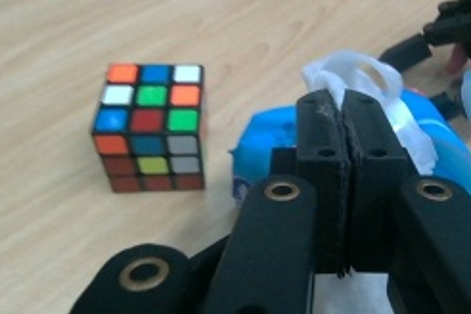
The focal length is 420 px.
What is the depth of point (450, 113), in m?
0.28
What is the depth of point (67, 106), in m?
0.30
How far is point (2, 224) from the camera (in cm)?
23.3
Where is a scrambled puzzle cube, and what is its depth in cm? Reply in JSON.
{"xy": [150, 121], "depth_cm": 22.2}
